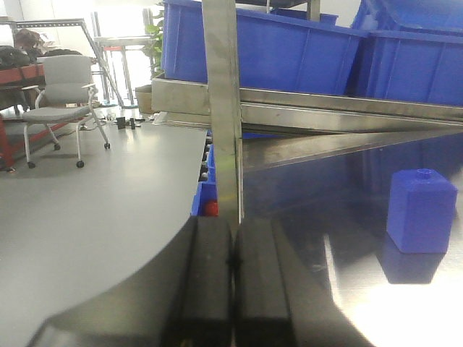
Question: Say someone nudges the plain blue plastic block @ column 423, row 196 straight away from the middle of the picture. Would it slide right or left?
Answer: right

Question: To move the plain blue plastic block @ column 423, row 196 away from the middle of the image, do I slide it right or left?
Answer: right

